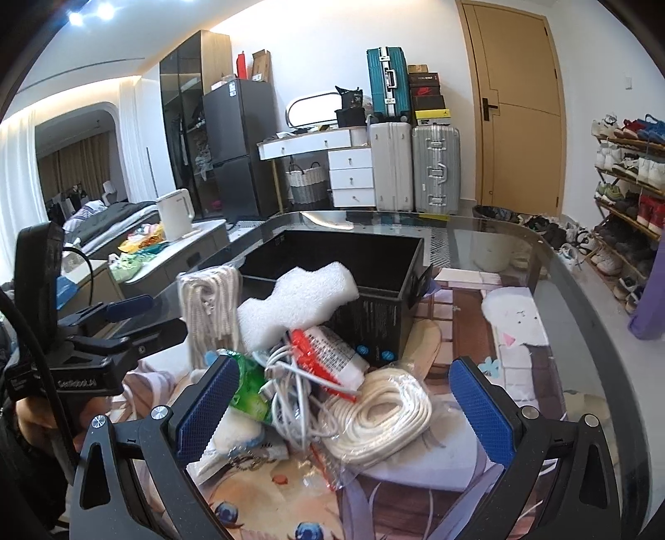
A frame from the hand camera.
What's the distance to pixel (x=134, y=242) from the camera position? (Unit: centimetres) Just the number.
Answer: 100.9
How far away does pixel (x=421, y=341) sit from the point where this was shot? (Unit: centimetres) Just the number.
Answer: 24.3
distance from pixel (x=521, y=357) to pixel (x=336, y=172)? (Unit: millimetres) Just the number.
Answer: 2094
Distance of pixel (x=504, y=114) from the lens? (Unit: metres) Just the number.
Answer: 1.494
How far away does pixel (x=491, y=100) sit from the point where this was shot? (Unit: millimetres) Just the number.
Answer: 1525
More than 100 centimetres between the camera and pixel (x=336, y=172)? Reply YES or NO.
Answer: YES
